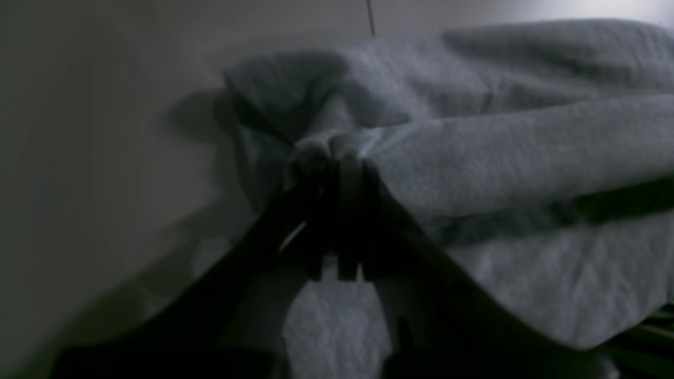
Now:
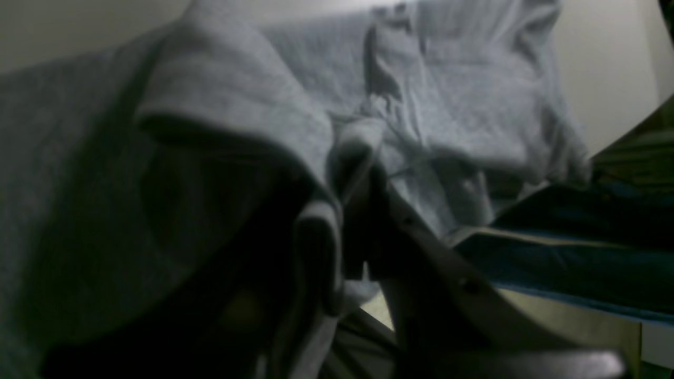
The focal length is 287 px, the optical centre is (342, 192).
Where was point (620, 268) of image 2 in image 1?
out of view
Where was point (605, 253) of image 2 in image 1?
out of view
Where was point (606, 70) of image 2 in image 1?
out of view
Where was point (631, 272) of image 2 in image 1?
out of view
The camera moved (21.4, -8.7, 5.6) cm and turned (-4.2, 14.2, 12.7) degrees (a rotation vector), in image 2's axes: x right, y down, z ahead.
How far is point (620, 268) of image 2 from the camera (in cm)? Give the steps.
Same point in image 1: out of view, so can't triangulate
Depth by eye: about 71.4 cm
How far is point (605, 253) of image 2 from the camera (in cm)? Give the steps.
Same point in image 1: out of view, so can't triangulate
Depth by eye: about 75.3 cm
